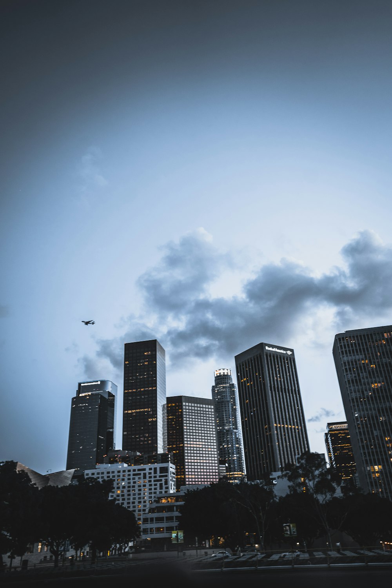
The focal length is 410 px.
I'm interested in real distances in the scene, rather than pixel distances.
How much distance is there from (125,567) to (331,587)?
1041 inches

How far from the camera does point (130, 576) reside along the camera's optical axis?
1080 centimetres

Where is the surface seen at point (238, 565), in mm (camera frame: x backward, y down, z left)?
(-38750, 25786, -4003)

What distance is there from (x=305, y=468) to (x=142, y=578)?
67.3 metres

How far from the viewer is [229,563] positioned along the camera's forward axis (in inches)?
1585

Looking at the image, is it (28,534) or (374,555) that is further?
(28,534)

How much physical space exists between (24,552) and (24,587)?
143 feet

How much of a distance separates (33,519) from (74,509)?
1048cm

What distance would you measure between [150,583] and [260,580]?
18.2m

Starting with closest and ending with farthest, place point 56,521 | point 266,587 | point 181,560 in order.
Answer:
point 266,587 < point 181,560 < point 56,521

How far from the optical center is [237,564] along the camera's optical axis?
39125mm

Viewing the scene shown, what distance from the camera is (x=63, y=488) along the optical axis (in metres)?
71.9

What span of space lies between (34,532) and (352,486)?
55.2m

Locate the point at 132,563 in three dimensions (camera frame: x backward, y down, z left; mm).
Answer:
(-49969, 33060, 7803)

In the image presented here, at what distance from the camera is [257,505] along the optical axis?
250ft

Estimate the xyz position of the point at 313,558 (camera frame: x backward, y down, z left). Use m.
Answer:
(-40.16, 26.07, -11.60)

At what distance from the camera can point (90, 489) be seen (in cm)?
7456

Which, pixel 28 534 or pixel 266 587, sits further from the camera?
pixel 28 534

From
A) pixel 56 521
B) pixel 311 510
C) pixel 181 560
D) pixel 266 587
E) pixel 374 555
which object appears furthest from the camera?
pixel 311 510

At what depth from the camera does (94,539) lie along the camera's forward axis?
65.4 meters

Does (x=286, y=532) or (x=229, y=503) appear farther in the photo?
(x=229, y=503)

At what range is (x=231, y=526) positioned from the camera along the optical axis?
74000 mm

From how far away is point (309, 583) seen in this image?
2095 cm
